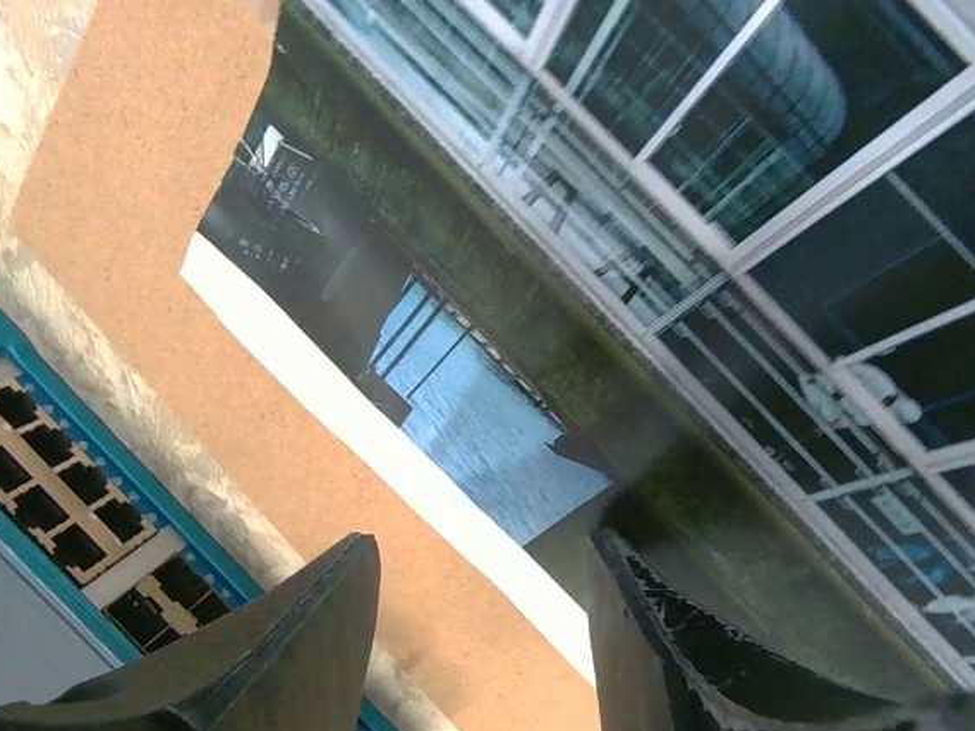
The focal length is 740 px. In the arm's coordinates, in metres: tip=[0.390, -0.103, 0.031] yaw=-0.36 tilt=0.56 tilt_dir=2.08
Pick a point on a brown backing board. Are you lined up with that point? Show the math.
Brown backing board: at (165, 81)
Going straight down, the gripper lands at: (512, 510)
Offset right in the image: about -0.077 m
Offset up in the image: about 0.082 m
Image right, in the arm's axes = (cos(yaw), sin(yaw)) = (cos(-0.36), sin(-0.36)) = (0.936, -0.352)
Image up, in the arm's axes = (-sin(yaw), cos(yaw)) = (0.352, 0.936)
Move = offset right * image right + offset up * image up = -0.077 * (0.936, -0.352) + 0.082 * (0.352, 0.936) = (-0.043, 0.104) m
Target = tip + move = (0.390, -0.103) + (-0.043, 0.104) = (0.347, 0.001) m
Distance to move = sqrt((-0.043)^2 + 0.104^2) = 0.113 m
Lined up (within 0.02 m)? 0.113 >= 0.02, so no
